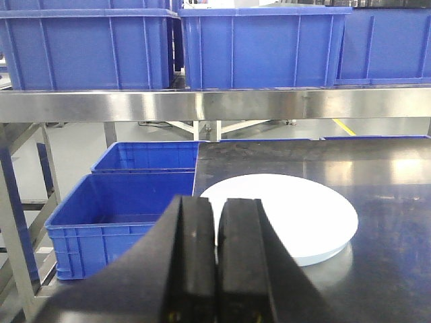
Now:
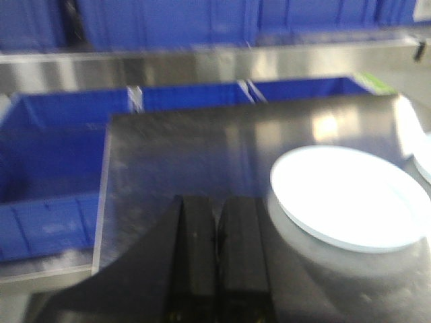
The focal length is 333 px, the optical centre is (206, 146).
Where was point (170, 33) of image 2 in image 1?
[256, 76]
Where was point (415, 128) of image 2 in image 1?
out of view
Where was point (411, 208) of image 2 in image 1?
out of view
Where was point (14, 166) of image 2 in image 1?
[104, 199]
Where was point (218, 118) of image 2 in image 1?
[297, 149]
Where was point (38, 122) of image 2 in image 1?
[126, 167]
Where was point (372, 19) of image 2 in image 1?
out of view
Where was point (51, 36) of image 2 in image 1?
[159, 76]
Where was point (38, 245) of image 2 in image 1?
hidden
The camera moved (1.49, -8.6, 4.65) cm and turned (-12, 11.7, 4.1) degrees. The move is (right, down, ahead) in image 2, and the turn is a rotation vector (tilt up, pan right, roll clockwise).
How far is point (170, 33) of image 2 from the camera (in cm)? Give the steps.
In image 1: (256, 76)
Lens distortion: small
Without the rotation = (256, 76) rotated by (12, -11.7, -4.1) degrees = (180, -2)
Parallax in y = -2 - 33 = -35 px
Pixels from centre = -2 - 146 = -148 px
Depth = (focal length × move down - pixels from centre × move ahead) / parallax = (333 × (-8.6) - (-148) × 4.65) / (-35) = (-2863.8 - (-688.2)) / (-35) = -2175.6 / (-35) = 62.2 cm
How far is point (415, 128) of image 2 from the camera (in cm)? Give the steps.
In image 1: out of view, so can't triangulate
Depth by eye ≈ 57.4 cm
